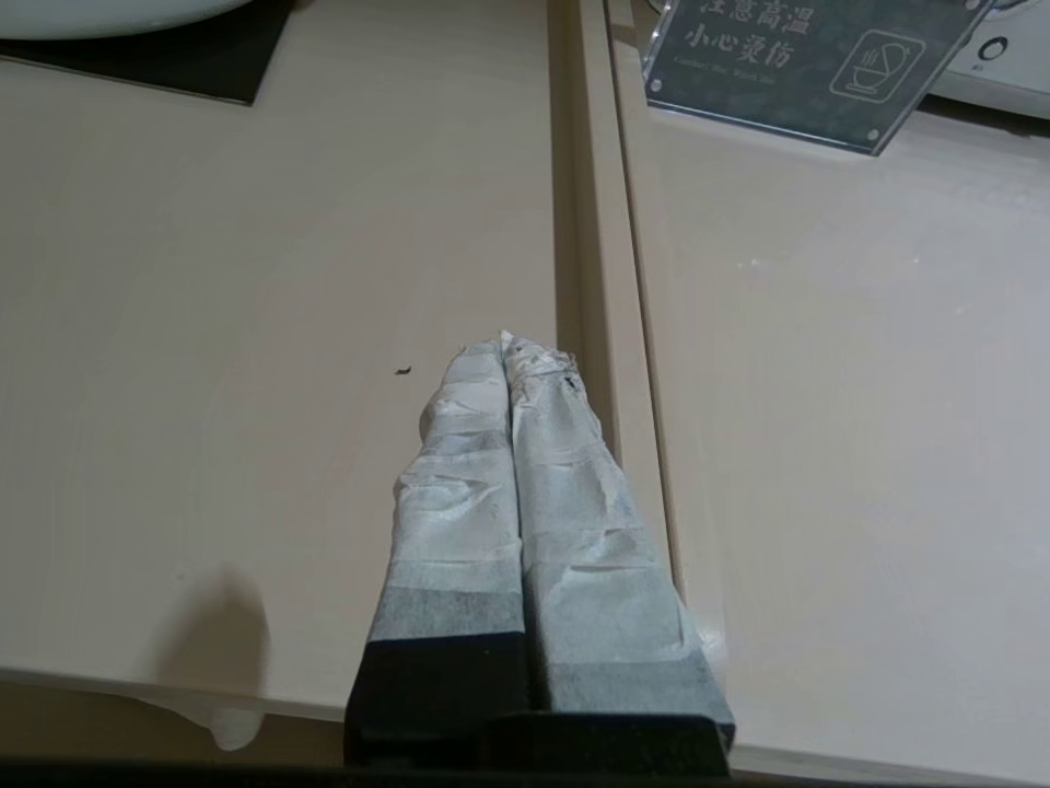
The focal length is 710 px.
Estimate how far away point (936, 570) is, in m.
0.261
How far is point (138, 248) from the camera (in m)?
0.291
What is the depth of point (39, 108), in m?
0.326
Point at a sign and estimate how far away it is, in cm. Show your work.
Position in the image: (817, 69)
Endpoints: (645, 77), (937, 77)
Size in the image = 937 − 645 = 292 px
Real size ≈ 15.2 cm
Depth = focal length × real size ÷ size in the image = 710 × 15.2 ÷ 292 = 37.0 cm
